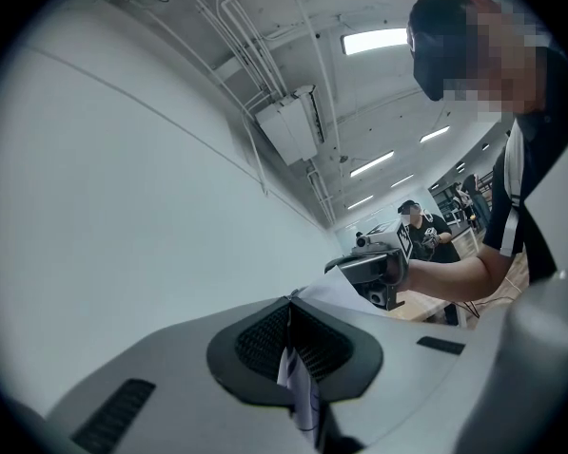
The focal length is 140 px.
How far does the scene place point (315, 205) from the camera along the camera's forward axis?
464.8 centimetres

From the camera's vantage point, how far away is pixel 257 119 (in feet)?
4.63

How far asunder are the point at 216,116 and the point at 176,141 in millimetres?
752

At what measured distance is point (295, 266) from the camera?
3.523 ft

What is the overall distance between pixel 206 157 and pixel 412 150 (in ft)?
21.40

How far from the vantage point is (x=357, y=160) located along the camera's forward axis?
3757 millimetres

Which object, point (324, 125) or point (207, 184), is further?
point (324, 125)

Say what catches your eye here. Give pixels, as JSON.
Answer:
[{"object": "cloth", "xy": [296, 389]}]

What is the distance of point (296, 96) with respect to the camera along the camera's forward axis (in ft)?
4.11

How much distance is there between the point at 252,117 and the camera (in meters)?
1.42

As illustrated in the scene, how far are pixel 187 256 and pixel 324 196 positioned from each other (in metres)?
3.56

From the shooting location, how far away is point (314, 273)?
1.45m

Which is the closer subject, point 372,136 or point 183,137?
point 183,137

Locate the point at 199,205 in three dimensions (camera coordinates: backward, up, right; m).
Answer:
(-0.492, 0.080, -0.316)

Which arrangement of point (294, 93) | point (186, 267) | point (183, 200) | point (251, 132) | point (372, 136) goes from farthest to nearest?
point (372, 136) > point (251, 132) > point (294, 93) > point (183, 200) > point (186, 267)

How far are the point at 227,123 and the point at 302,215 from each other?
1.69m

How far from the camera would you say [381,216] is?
5782mm

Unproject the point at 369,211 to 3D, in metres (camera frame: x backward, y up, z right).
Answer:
(-6.007, 0.728, 3.944)
